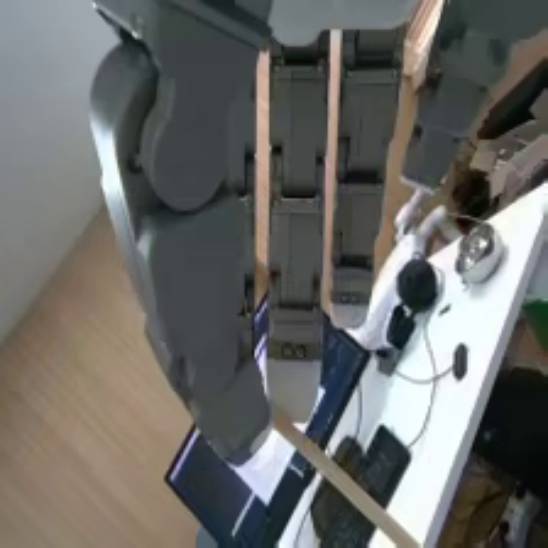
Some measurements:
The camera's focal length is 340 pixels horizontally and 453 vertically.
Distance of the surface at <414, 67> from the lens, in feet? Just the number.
10.4
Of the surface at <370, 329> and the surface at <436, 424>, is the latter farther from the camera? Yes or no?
No.
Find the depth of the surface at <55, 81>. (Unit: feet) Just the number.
5.3
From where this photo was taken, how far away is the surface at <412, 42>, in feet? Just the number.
10.5
